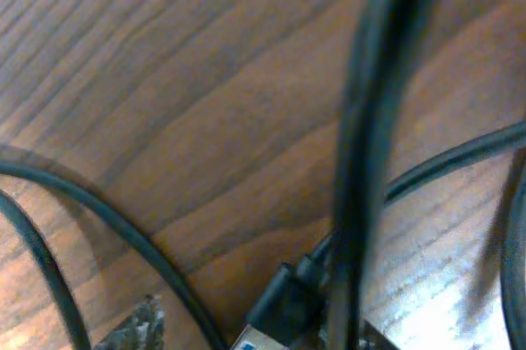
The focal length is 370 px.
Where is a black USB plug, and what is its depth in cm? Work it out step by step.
Position in the image: (282, 317)
Edge pixels: (257, 302), (304, 333)
Apparent span = sqrt((304 - 257)**2 + (333 - 302)**2) = 56 px
Real span ~ 1.4 cm
Distance from the camera = focal length * real span / apparent span = 370 * 1.4 / 56 = 9.2 cm
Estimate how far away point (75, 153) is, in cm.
11.1
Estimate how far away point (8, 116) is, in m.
0.115
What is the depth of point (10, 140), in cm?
11.5
